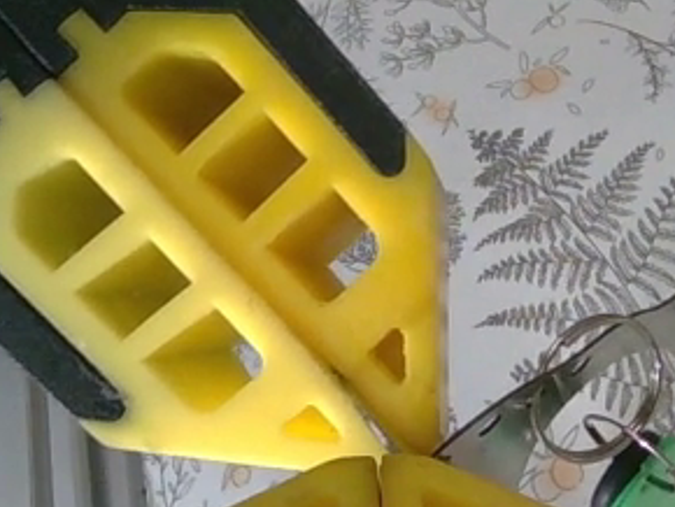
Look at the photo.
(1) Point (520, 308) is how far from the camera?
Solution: Roughly 12.9 inches from the viewpoint.
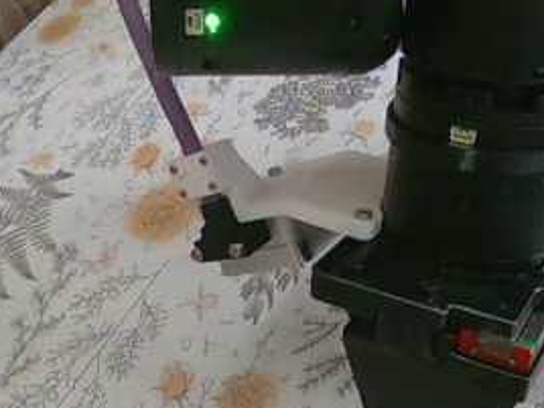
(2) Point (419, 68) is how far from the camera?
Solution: Roughly 8.7 inches from the viewpoint.
